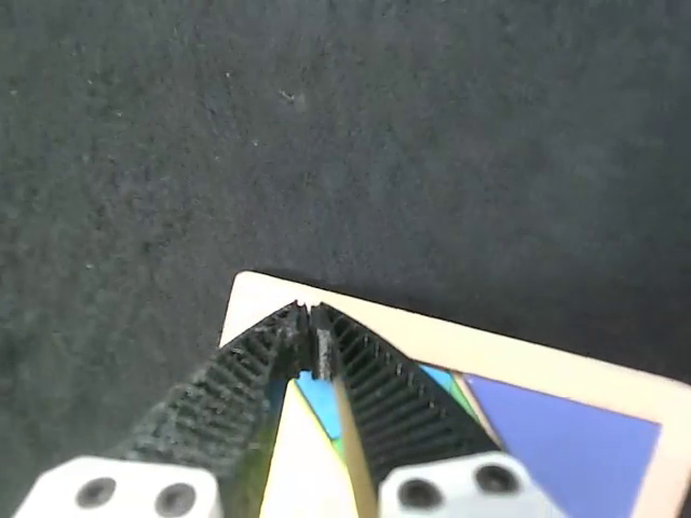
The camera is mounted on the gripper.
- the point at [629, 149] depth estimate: 130 mm.
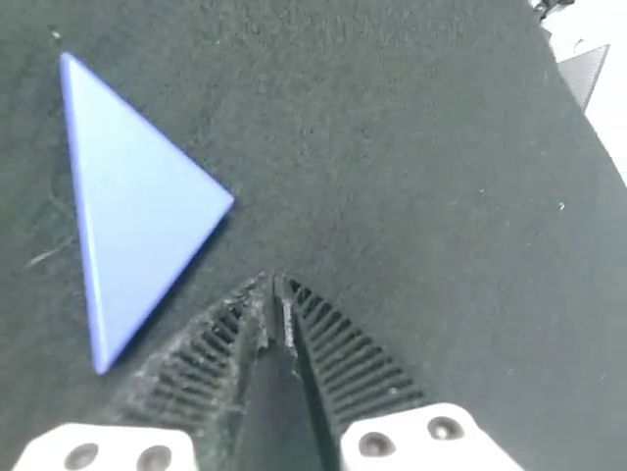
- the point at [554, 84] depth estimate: 196 mm.
